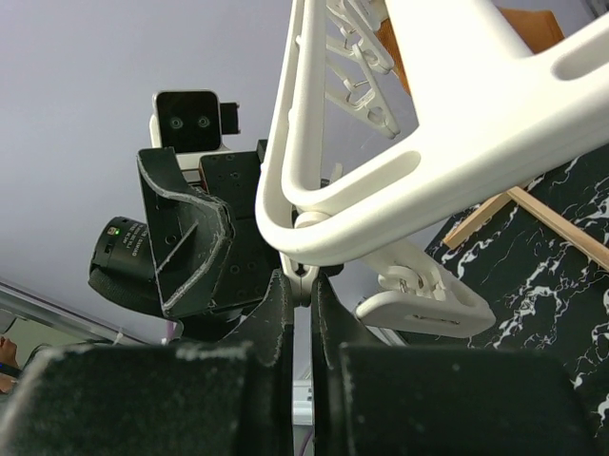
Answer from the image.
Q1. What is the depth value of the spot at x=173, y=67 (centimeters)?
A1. It's 57.4 centimeters away.

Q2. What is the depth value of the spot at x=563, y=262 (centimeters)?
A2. It's 49.6 centimeters away.

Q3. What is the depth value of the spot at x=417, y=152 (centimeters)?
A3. It's 8.6 centimeters away.

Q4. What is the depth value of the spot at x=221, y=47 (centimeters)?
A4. It's 57.5 centimeters away.

